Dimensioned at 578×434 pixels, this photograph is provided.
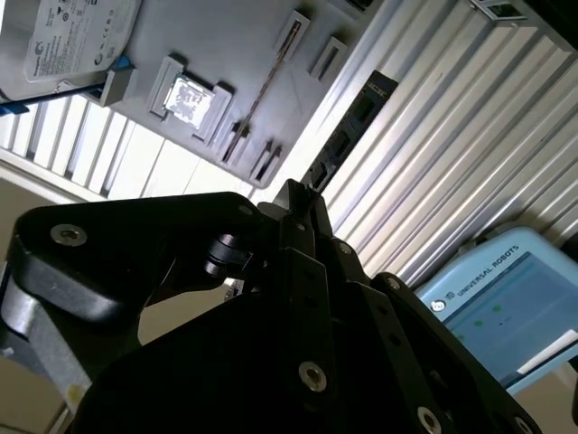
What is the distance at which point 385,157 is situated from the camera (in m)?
0.36

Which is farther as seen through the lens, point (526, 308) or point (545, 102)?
point (526, 308)

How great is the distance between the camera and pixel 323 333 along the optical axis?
0.239 ft

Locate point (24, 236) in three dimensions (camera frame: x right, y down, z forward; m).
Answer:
(-0.050, 0.004, 0.067)

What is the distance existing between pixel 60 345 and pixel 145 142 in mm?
324

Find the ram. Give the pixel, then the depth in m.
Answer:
(261, 85), 0.321 m

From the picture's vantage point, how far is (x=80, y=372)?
0.06m

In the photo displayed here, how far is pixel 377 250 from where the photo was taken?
0.41 metres

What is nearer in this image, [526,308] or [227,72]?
[227,72]

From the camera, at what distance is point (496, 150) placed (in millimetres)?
352

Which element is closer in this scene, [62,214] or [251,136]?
[62,214]

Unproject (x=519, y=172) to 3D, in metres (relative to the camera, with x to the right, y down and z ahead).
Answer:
(0.237, -0.045, 0.362)

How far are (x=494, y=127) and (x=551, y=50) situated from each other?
0.07 meters

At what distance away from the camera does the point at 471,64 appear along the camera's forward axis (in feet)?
1.03

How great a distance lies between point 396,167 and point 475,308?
189 millimetres

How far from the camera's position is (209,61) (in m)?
0.31

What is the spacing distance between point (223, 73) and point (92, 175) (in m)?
0.18

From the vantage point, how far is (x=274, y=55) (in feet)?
1.01
